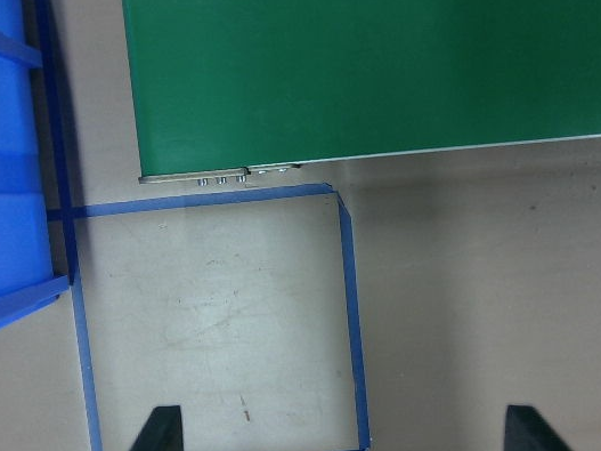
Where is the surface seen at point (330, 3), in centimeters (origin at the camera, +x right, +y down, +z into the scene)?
(2.1, -15.7, 37.2)

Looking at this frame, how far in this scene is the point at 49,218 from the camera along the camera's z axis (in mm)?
460

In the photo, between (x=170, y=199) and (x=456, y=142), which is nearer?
(x=456, y=142)

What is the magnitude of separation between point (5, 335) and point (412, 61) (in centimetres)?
41.4

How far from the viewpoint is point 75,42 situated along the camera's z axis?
0.45 m

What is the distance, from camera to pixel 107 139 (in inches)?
17.86

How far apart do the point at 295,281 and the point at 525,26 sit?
26.5 cm

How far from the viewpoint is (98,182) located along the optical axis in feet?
1.50

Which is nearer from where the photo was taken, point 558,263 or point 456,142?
point 456,142

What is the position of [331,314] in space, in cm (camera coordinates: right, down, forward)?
(2.7, 7.8, 46.0)

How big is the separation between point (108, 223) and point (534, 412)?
39.7 cm

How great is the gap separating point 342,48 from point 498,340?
28.0 centimetres

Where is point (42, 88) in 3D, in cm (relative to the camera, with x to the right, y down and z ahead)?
(-21.9, -11.7, 45.2)

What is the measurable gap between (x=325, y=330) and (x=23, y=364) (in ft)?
0.89

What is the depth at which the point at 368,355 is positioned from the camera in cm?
46.1

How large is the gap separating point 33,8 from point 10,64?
63 millimetres

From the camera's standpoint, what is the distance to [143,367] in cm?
46.9

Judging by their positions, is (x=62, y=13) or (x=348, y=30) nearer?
(x=348, y=30)

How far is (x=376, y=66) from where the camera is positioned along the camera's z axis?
374 mm

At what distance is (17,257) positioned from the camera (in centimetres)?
40.9

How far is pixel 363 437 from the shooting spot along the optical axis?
468 millimetres
